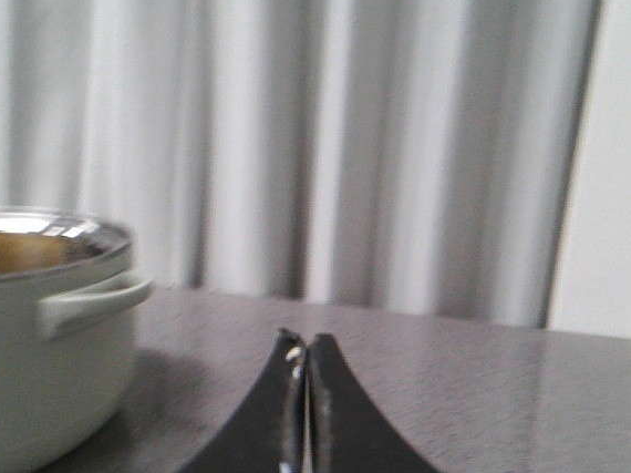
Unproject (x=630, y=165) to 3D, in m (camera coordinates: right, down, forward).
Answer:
(0.370, -0.084, 0.644)

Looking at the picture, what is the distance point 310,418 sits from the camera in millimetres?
93

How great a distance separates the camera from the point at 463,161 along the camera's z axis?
684mm

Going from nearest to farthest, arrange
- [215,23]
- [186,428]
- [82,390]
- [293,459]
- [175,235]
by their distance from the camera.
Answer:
[293,459], [82,390], [186,428], [215,23], [175,235]

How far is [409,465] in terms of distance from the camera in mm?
68

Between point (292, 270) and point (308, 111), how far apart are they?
0.718ft

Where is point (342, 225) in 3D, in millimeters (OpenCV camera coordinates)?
(36, -15, 720)

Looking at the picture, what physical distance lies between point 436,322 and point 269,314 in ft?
0.697

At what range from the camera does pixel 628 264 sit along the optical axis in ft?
2.163

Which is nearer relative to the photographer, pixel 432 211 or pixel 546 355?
pixel 546 355

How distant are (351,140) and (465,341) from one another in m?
0.284

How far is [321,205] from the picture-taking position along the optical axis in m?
0.708

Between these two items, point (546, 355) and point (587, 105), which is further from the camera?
point (587, 105)

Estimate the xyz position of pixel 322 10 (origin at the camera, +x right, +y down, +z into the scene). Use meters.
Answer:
(0.009, -0.286, 0.682)

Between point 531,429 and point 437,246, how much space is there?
0.295 meters

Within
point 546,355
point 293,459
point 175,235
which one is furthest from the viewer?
point 175,235

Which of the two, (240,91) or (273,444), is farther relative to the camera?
(240,91)

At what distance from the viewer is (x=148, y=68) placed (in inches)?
28.52

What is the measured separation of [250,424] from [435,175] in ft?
2.080

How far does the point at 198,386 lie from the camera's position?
1.590 feet

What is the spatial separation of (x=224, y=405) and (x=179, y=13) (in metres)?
0.521

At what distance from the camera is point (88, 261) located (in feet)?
1.121

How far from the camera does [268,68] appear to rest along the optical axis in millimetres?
692
